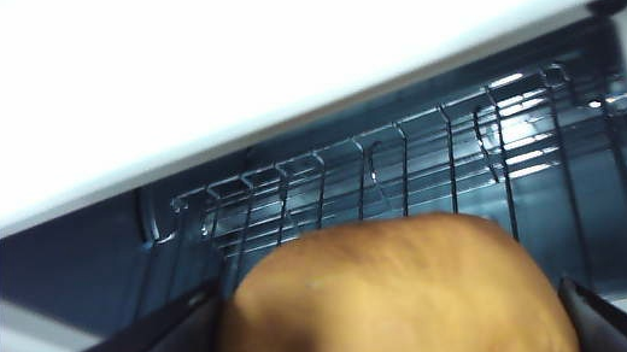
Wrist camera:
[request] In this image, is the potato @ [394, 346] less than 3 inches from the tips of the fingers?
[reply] yes
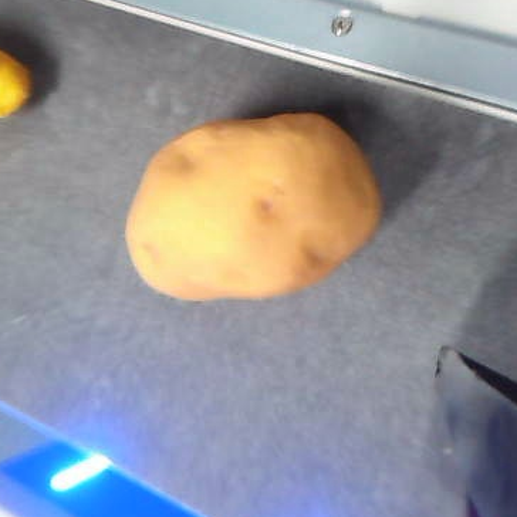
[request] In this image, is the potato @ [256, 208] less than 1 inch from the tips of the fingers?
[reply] no
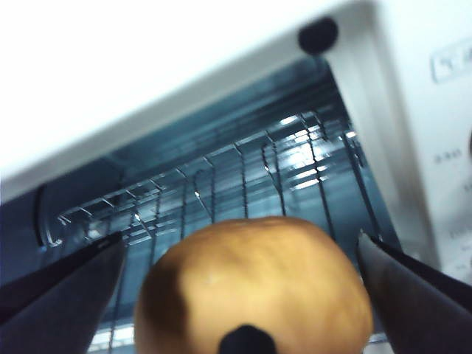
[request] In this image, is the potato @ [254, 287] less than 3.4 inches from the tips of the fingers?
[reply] yes
